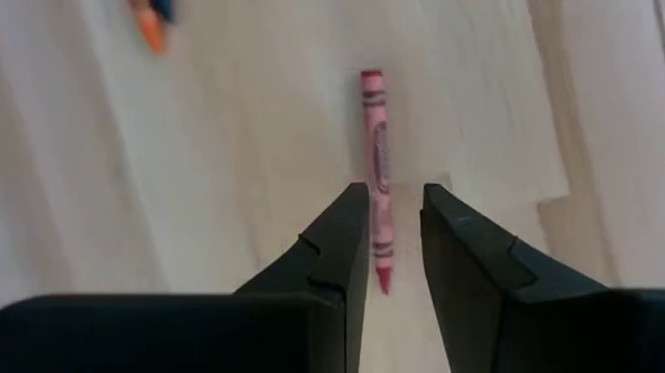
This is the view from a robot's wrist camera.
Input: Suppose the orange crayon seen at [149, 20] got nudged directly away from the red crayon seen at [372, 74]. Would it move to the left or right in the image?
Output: Left
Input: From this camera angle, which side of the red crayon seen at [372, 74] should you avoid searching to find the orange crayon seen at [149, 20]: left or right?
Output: Right
